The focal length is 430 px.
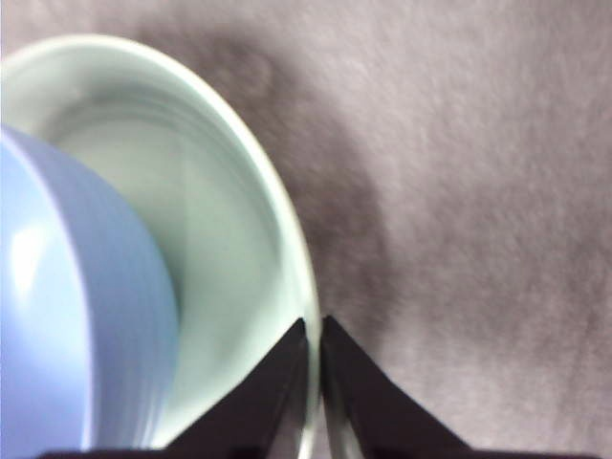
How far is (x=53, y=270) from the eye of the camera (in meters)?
0.178

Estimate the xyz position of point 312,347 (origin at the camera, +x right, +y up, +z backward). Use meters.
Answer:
(0.000, -0.030, -0.110)

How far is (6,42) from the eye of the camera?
0.210 metres

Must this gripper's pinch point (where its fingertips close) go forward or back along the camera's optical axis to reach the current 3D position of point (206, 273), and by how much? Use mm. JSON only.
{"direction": "forward", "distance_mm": 30}

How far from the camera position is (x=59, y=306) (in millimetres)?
177

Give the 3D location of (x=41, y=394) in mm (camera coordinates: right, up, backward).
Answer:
(-106, -65, -168)

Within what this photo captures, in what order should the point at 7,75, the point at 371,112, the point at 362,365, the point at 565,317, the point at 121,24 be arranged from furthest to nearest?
the point at 121,24
the point at 7,75
the point at 371,112
the point at 565,317
the point at 362,365

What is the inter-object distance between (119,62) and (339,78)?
75 mm

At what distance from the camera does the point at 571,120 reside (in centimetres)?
11.8

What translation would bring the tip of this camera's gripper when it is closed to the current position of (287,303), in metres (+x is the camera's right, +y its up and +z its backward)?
(-0.009, 0.006, -0.014)

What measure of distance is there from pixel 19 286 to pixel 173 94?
4.32 inches

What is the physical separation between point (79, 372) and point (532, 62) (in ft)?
0.627

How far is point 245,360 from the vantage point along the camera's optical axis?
0.145 metres

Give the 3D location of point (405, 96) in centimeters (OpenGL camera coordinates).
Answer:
(2.9, 4.1, -13.5)

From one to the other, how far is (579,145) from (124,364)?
13.1cm

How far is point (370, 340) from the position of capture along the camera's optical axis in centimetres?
13.7

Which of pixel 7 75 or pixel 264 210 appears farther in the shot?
pixel 7 75

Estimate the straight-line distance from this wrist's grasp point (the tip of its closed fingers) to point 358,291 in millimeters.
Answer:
22

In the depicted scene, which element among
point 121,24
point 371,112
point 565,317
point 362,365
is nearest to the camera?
point 362,365

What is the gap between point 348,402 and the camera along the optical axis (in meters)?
0.080

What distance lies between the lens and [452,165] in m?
0.129

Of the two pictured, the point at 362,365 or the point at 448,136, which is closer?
the point at 362,365

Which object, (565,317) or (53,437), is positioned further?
(53,437)

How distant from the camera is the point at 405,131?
135mm

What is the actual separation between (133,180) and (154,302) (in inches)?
2.50

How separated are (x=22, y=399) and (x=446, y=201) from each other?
0.566 feet

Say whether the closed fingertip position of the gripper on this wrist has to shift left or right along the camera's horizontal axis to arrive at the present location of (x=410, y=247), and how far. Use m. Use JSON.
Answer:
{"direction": "right", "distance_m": 0.029}
